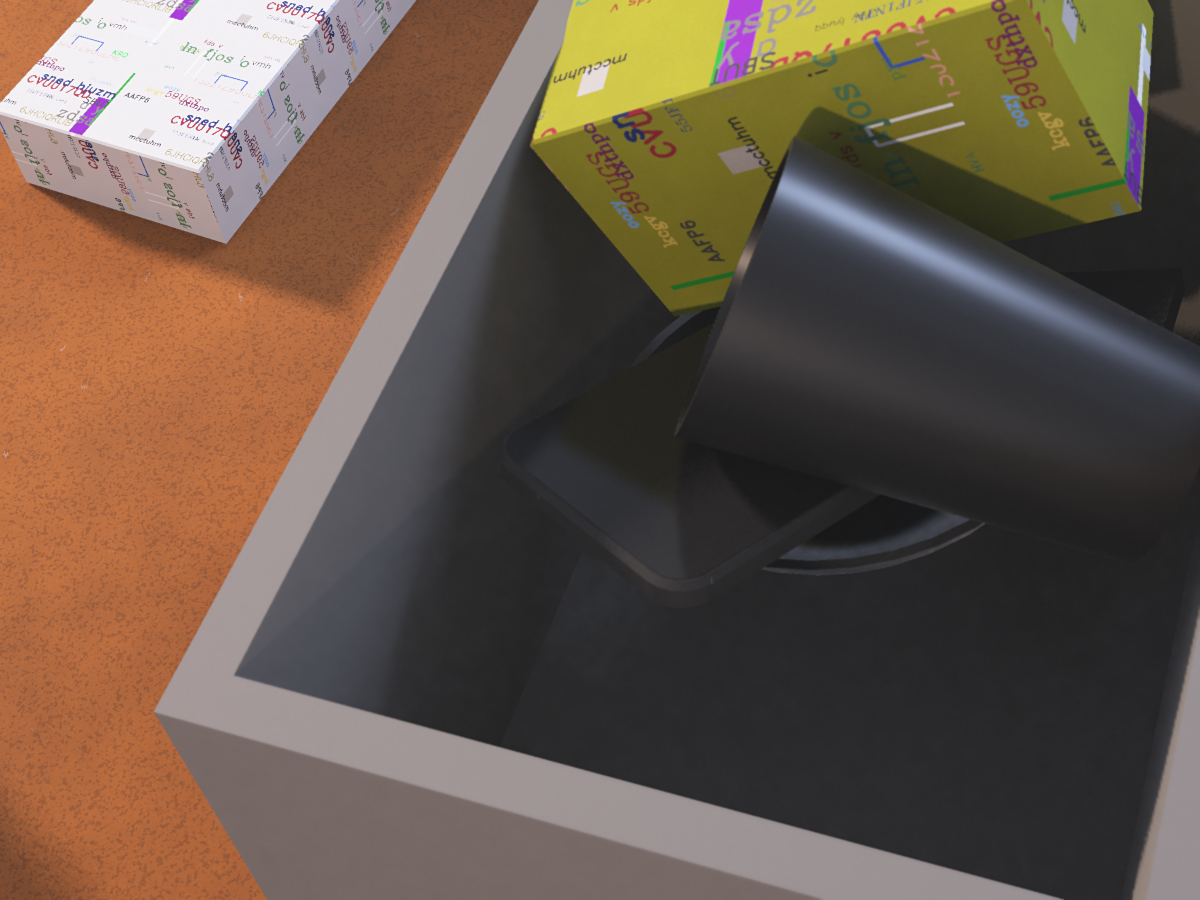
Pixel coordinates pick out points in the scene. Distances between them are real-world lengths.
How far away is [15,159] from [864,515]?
15.33 inches

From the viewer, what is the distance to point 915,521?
0.47 m

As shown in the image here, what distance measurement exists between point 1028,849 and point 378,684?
7.36 inches

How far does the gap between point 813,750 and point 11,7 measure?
1.562ft

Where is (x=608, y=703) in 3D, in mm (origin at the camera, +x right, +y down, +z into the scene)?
(2, 74, 552)

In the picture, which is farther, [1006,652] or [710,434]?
[1006,652]

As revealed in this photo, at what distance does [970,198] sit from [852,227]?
6.3 centimetres

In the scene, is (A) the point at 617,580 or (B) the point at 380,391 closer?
(B) the point at 380,391

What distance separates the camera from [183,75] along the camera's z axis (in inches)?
27.11

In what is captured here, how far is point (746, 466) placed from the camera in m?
0.43

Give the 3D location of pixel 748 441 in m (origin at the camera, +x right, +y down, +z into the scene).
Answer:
(0.032, -0.002, 0.407)

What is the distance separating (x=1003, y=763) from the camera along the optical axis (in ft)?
1.73

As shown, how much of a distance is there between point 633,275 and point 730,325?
192mm

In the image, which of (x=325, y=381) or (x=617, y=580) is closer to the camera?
(x=617, y=580)

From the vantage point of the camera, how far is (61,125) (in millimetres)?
679

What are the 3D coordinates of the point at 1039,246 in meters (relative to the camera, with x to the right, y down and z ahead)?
(0.139, -0.064, 0.599)

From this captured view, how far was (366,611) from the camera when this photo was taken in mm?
431

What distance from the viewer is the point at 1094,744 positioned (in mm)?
527

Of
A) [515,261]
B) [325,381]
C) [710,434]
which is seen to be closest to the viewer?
[710,434]

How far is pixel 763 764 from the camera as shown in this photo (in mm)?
534

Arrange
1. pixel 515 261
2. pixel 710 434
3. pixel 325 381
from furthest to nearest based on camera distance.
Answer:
pixel 325 381 > pixel 515 261 > pixel 710 434

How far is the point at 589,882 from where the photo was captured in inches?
14.31

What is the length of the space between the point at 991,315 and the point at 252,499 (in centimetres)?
29.9
